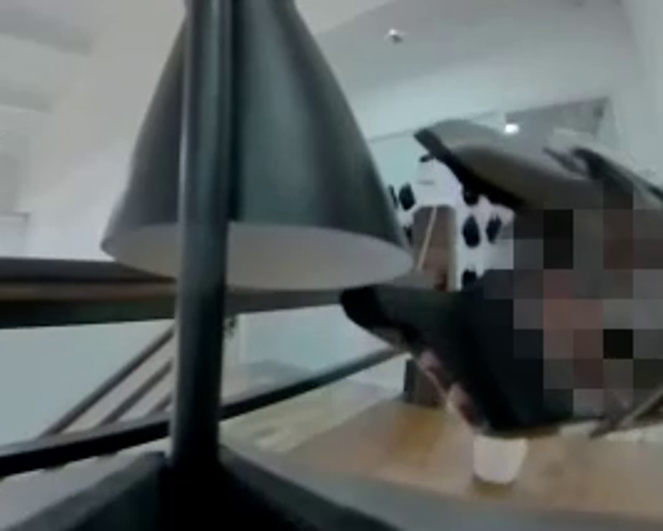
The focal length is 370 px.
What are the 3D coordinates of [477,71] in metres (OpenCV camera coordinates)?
(1.364, -1.641, 3.271)

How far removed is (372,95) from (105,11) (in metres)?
2.94

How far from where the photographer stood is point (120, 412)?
1835 mm

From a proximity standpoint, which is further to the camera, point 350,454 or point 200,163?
point 350,454

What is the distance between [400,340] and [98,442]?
1.311 feet

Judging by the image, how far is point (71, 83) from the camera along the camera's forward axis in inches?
151.34

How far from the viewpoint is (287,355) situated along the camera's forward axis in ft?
14.92

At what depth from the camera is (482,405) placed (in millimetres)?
203

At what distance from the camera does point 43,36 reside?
2885 millimetres

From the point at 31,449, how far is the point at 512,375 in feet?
1.53

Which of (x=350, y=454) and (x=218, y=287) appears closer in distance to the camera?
(x=218, y=287)

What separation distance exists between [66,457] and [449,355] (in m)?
0.43

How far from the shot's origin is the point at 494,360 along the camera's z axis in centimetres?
21.5

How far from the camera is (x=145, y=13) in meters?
2.87

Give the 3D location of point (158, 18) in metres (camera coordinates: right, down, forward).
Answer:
(-1.354, -2.257, 2.752)

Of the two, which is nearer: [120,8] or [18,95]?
[120,8]

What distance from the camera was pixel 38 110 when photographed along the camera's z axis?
12.947 feet

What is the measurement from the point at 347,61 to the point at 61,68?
11.330 ft

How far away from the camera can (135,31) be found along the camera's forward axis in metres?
2.97

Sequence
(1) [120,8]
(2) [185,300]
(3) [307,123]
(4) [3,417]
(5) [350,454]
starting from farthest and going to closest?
1. (1) [120,8]
2. (4) [3,417]
3. (5) [350,454]
4. (3) [307,123]
5. (2) [185,300]

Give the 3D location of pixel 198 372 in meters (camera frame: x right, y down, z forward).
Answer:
(-0.034, 0.029, 0.093)

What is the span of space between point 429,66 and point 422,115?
0.47 m

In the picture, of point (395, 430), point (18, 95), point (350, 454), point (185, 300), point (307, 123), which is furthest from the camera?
point (18, 95)
